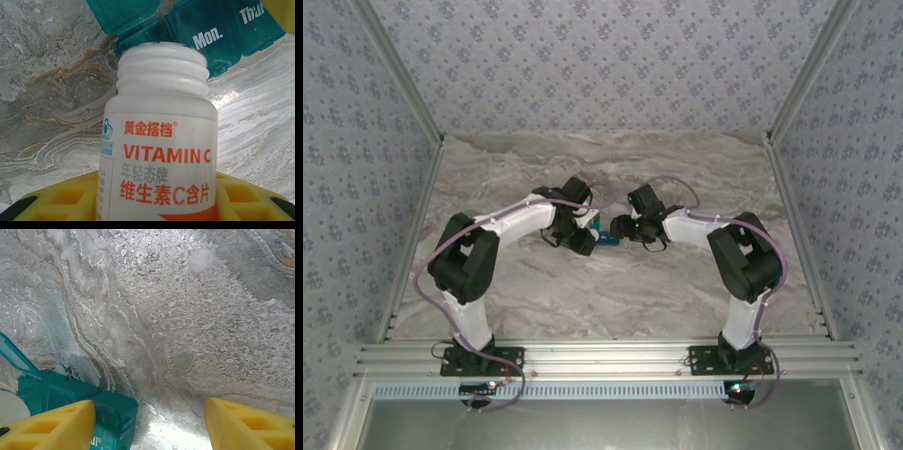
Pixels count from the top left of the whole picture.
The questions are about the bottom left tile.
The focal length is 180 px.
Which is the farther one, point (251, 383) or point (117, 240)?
point (117, 240)

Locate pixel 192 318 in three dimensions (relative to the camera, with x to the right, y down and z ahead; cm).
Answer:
(2.4, -1.1, 9.6)

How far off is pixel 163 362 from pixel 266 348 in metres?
0.052

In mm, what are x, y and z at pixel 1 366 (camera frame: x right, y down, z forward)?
(-138, 25, 168)

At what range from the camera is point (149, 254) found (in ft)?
0.342

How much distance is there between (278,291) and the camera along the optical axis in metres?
0.080

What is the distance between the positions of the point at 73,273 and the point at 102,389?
0.085 m

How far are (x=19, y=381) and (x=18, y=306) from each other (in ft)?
0.235

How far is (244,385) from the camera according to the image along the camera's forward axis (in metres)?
0.088

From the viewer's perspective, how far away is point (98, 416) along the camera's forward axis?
0.316ft

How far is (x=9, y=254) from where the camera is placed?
156 millimetres

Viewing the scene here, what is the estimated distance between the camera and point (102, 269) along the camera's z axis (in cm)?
11.8

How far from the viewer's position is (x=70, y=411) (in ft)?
0.259

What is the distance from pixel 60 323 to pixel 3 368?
3.39 inches

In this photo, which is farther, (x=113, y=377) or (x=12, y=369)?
(x=12, y=369)

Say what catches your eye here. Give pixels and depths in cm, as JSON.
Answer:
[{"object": "pill box", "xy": [69, 399], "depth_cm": 10.5}]

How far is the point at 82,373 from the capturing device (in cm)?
12.9

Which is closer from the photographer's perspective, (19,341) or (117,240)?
(117,240)
